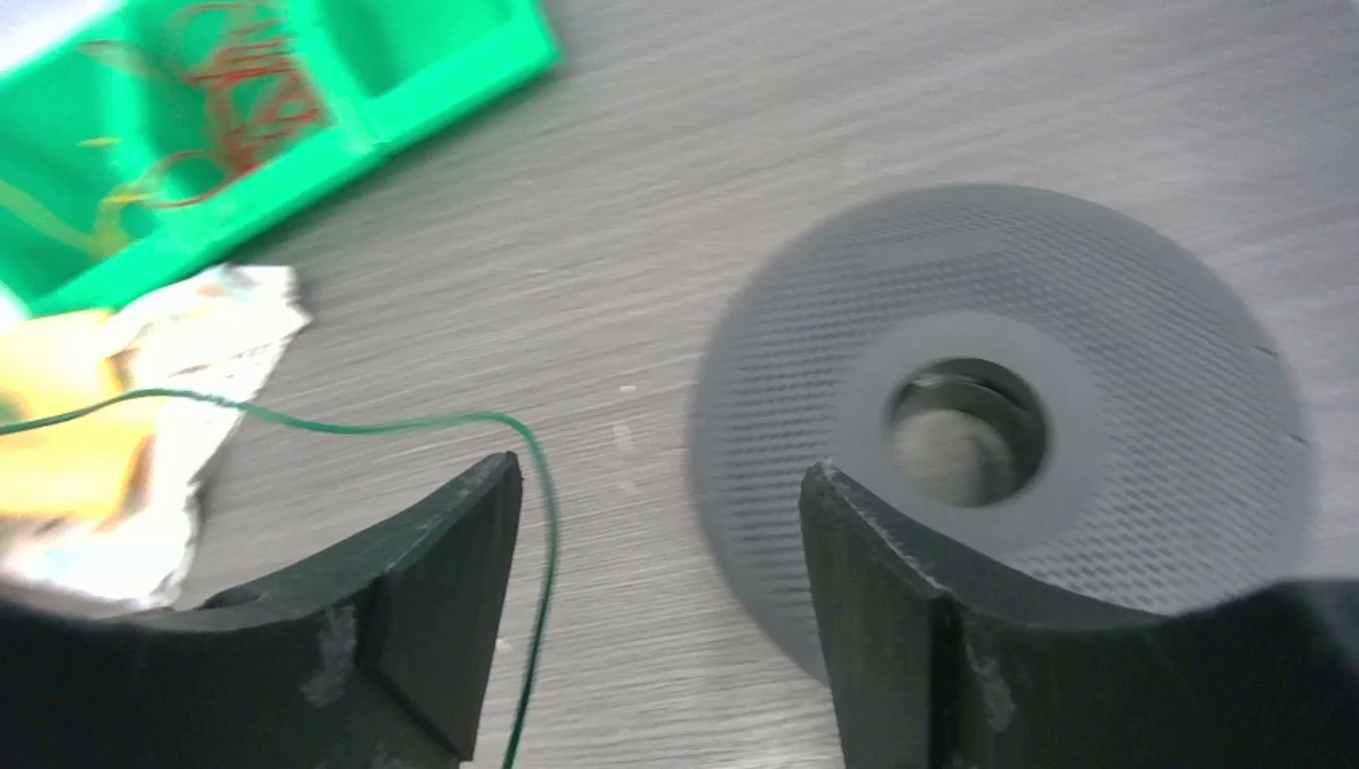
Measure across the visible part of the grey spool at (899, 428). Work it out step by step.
True size ~ 19.8 cm
Edges: (691, 468), (1277, 358)
Size in the image = sqrt((1277 - 691)**2 + (468 - 358)**2) = 596 px
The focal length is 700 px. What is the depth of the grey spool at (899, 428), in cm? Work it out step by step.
Distance = focal length * true size / size in the image = 700 * 19.8 / 596 = 23.3 cm
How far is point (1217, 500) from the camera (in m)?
0.21
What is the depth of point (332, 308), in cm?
41.9
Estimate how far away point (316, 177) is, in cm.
41.0
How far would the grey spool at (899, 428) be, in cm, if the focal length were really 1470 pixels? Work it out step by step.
Distance = focal length * true size / size in the image = 1470 * 19.8 / 596 = 48.8 cm
